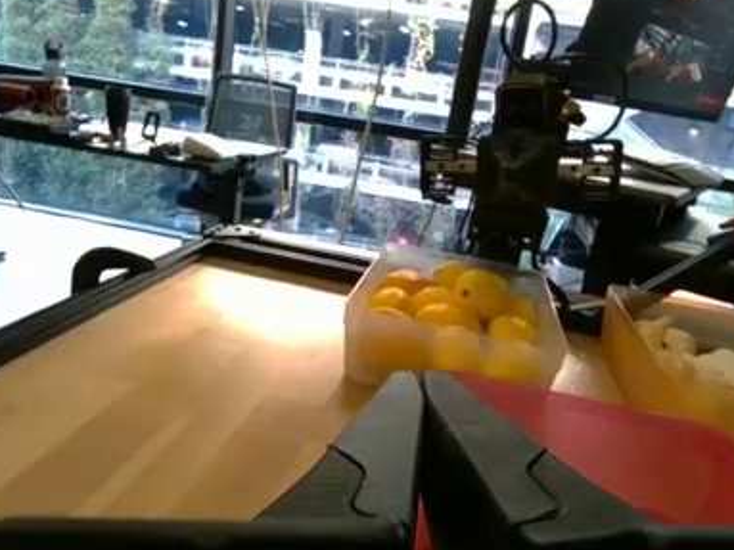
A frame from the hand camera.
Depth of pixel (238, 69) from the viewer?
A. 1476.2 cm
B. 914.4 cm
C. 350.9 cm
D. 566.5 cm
C.

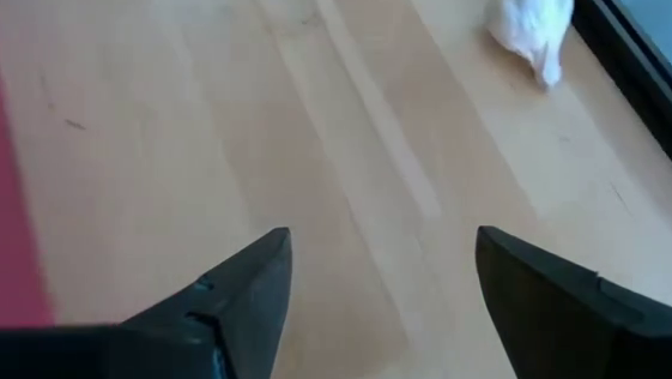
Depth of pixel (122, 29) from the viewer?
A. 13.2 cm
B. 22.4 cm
B.

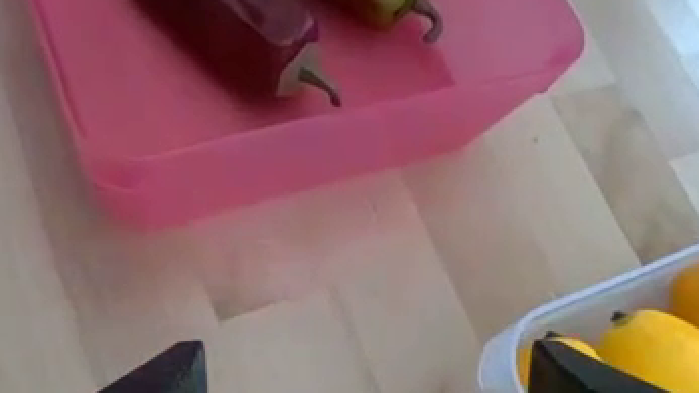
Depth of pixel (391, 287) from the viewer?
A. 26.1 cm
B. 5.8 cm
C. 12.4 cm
A.

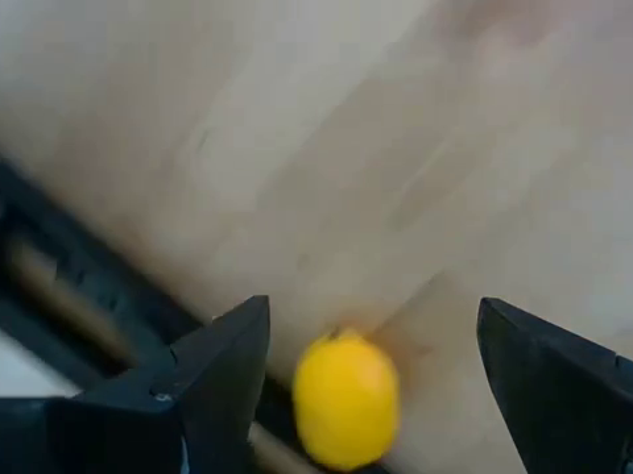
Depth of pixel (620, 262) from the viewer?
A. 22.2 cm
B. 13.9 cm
A.

